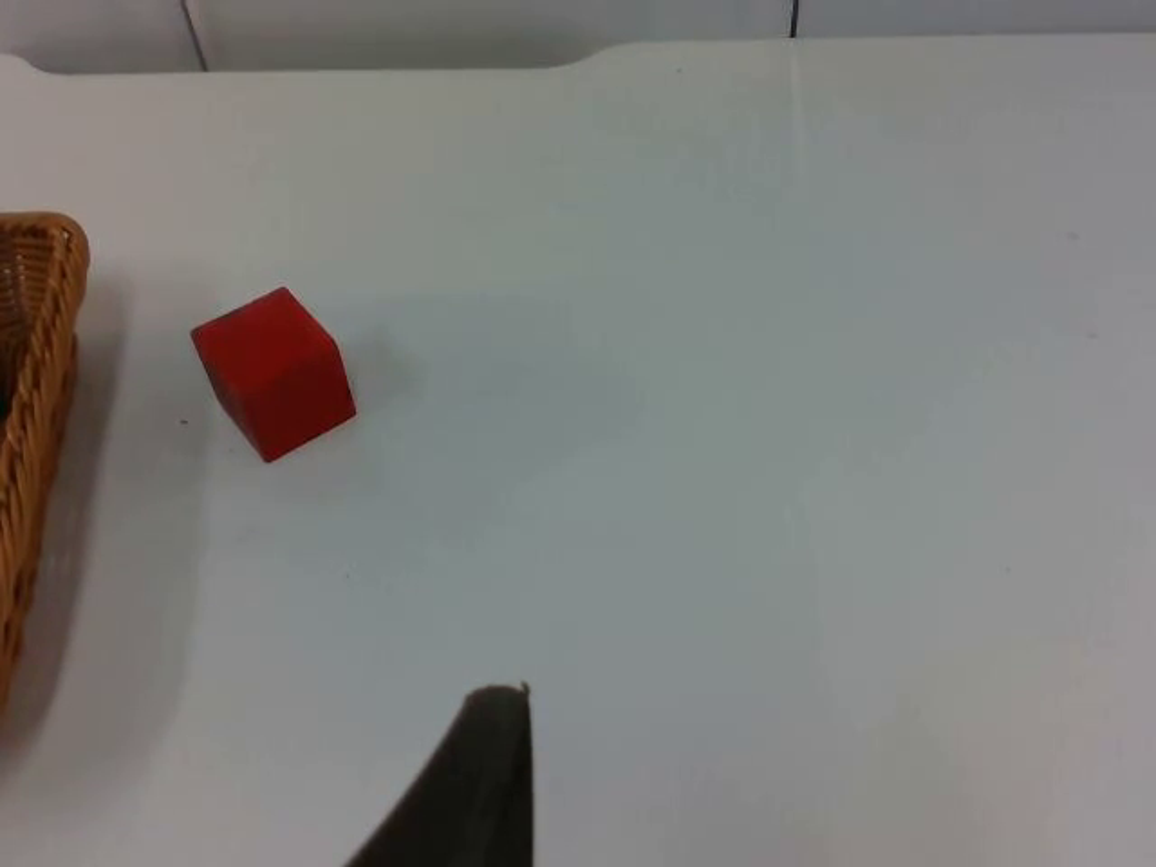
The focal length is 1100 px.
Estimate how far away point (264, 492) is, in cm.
50.4
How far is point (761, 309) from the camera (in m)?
0.57
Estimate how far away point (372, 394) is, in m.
0.54
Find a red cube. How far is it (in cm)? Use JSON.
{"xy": [275, 369], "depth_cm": 48.5}
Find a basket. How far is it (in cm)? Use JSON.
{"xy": [42, 244], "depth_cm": 53.6}
